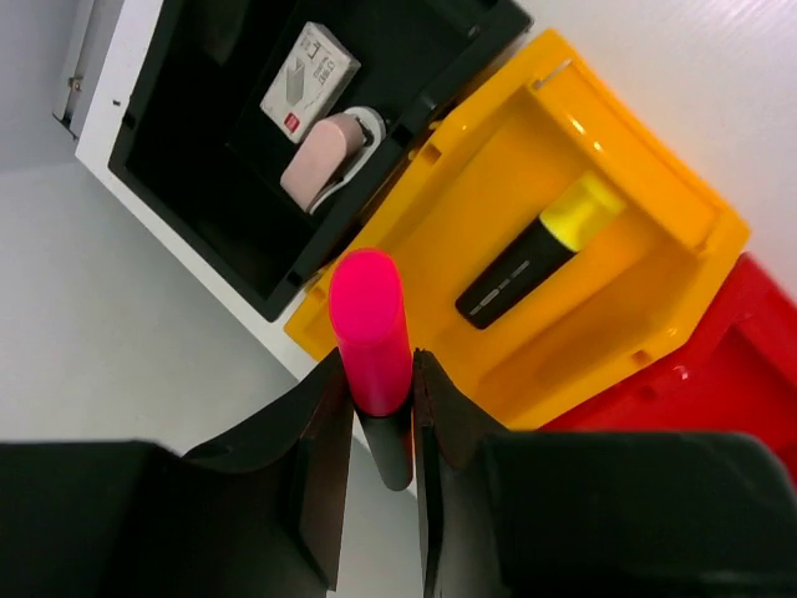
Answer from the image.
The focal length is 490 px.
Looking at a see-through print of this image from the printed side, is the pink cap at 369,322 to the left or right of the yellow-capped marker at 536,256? Left
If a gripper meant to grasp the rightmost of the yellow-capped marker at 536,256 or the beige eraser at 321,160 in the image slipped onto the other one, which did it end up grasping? The beige eraser
